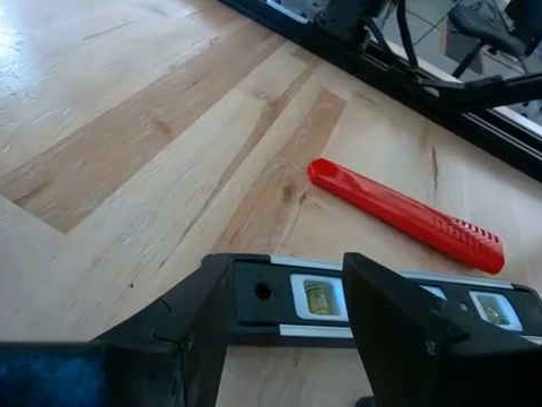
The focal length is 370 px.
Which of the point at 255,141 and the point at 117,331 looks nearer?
the point at 117,331

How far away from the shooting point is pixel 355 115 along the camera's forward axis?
34.2 cm

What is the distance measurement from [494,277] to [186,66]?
0.279 meters

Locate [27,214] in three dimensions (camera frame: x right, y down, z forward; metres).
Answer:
(-0.111, 0.005, 0.162)

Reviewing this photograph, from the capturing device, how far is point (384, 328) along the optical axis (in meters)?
0.079

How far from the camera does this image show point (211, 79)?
0.292 metres

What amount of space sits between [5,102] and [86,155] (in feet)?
0.188

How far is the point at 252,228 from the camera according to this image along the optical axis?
8.14 inches

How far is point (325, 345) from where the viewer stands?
0.547 ft

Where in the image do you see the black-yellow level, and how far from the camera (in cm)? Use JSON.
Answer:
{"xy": [320, 299], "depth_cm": 17.4}

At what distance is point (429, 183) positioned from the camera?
0.311 meters

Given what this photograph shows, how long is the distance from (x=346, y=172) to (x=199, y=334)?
207mm

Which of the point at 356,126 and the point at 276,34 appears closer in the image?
the point at 356,126

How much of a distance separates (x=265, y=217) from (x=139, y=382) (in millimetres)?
176

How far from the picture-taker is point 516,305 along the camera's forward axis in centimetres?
22.4

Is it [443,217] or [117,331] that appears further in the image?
[443,217]

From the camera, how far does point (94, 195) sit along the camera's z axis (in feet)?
0.596

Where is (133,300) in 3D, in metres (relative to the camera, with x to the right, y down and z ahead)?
(-0.059, 0.042, 0.155)
